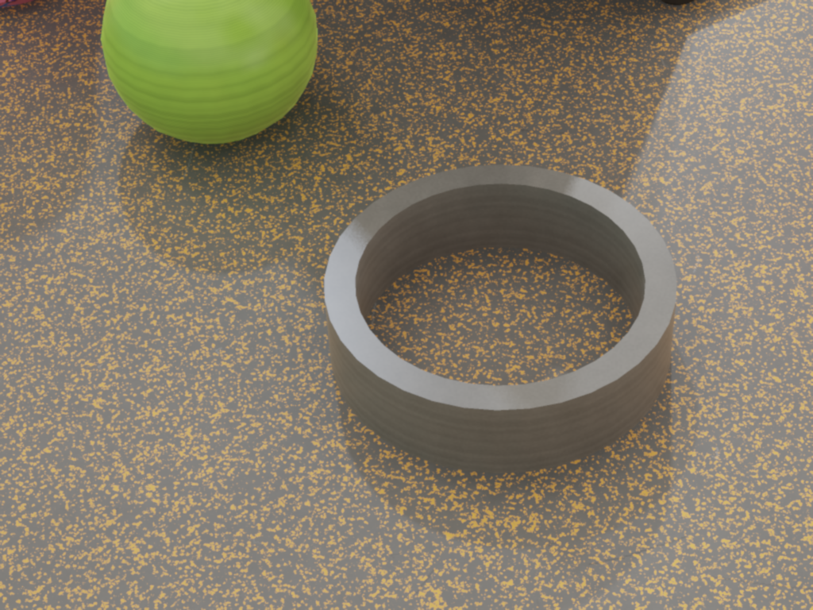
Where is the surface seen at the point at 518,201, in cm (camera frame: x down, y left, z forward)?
(-2.9, -3.1, 50.8)

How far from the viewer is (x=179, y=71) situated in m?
0.519

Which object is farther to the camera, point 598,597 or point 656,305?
point 656,305

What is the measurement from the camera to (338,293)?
0.476 m

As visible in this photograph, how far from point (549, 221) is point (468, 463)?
0.276 ft

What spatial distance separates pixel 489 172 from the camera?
0.508 metres

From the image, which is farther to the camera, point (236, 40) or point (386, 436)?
point (236, 40)

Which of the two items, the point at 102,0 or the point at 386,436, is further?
the point at 102,0

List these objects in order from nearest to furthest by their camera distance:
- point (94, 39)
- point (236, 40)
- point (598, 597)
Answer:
point (598, 597), point (236, 40), point (94, 39)

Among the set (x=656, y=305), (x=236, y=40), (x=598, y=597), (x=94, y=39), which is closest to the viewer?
(x=598, y=597)

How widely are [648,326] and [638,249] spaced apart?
29mm

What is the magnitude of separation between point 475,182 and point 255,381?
0.271ft

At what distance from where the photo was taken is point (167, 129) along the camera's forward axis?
53.9 centimetres

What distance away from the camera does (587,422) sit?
0.455 metres

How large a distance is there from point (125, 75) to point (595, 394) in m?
0.176

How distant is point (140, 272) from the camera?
20.45 inches

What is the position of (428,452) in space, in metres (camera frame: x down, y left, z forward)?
(0.037, -0.006, 0.463)

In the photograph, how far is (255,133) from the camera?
1.806 feet

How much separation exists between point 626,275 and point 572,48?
0.383 feet

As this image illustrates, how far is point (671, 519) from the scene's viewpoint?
1.473 feet

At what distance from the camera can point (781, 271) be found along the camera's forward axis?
0.510m

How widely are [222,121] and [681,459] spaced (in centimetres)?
16.9

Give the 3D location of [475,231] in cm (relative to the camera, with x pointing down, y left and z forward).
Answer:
(-2.1, -2.0, 51.6)
